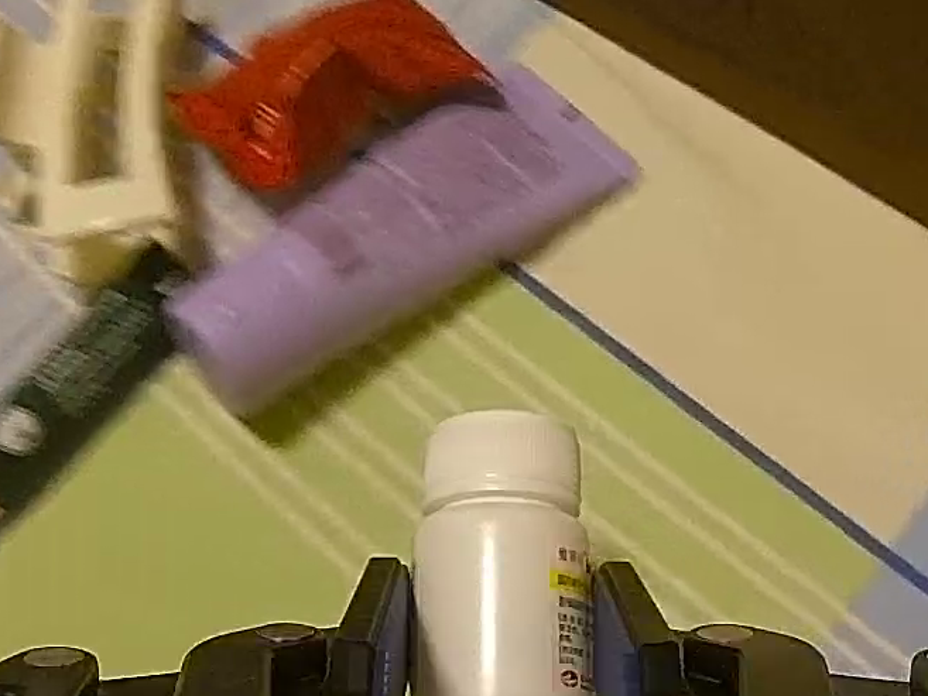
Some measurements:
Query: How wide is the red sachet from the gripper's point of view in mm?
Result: That'd be about 33 millimetres.
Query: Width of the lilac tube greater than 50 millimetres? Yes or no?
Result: No
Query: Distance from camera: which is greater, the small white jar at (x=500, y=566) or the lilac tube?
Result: Probably the lilac tube.
